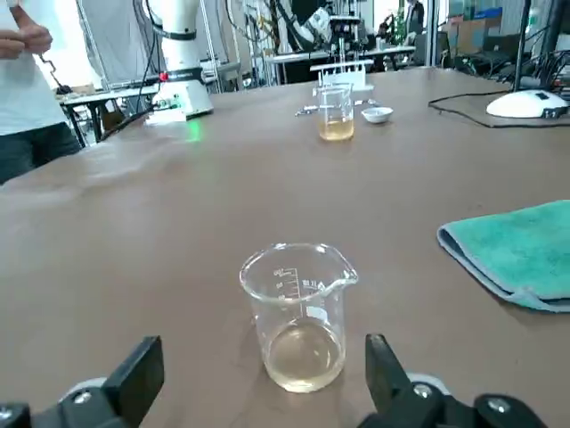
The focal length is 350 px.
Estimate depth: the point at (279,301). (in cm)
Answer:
Roughly 17.8 cm.
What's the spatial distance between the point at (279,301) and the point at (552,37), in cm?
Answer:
Somewhere around 150.9 cm.
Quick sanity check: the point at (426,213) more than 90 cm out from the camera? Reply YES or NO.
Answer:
NO
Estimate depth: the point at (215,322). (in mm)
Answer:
Depth: 266 mm.
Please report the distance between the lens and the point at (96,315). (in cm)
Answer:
About 28.9 cm.
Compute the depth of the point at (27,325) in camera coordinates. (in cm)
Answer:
I'd estimate 28.6 cm.
